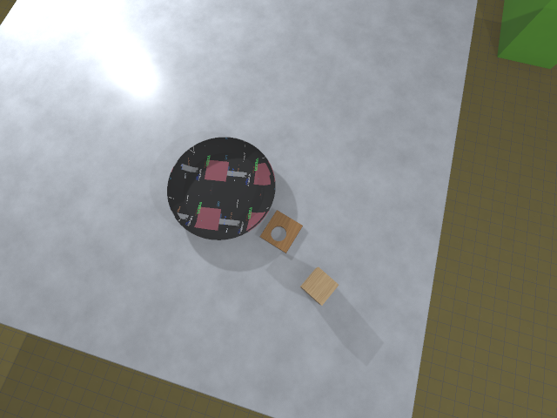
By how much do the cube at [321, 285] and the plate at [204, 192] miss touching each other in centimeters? 14
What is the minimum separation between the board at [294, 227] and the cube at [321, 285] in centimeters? 7
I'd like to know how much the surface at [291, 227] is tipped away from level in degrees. 0
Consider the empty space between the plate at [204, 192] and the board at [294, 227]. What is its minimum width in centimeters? 2
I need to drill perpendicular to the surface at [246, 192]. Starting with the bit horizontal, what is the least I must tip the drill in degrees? 90
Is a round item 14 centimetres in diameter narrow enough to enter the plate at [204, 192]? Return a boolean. true
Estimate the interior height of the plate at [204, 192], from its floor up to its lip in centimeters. 3
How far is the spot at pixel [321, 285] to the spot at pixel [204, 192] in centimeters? 31
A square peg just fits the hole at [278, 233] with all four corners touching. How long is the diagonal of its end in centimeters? 3
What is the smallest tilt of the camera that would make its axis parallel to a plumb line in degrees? 15
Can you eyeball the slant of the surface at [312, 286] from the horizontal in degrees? 0
